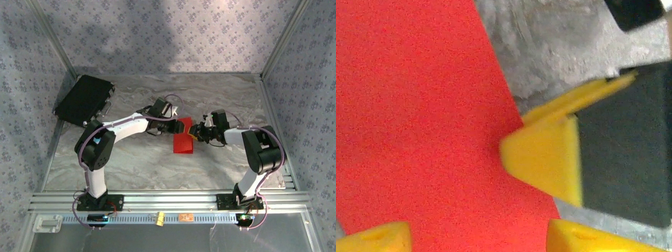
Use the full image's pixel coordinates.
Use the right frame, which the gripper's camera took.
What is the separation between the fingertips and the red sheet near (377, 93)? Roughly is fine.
~80 mm.
